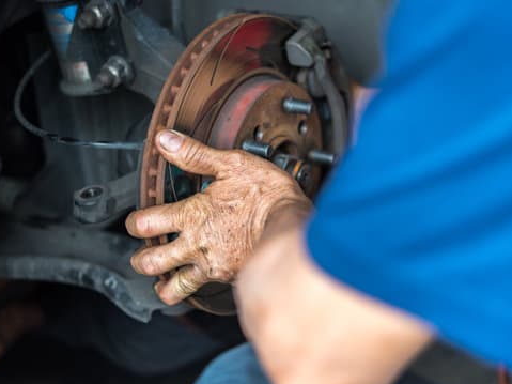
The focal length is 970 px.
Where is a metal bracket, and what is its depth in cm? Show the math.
Location: (322, 76)
Edge pixels: (301, 20), (345, 149)
Span in pixels = √((345 − 301)² + (149 − 20)²) = 136 px
Real span ≈ 13.3 cm
Depth = focal length × real span / span in pixels = 970 × 13.3 / 136 = 94.9 cm
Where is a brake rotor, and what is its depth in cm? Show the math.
Location: (230, 114)
Edge pixels: (189, 301), (262, 16)
Span in pixels = √((262 − 189)² + (301 − 16)²) = 294 px
Real span ≈ 26.2 cm
Depth = focal length × real span / span in pixels = 970 × 26.2 / 294 = 86.4 cm
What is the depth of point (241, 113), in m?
0.865
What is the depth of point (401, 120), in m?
0.540
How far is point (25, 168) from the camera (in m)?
1.161
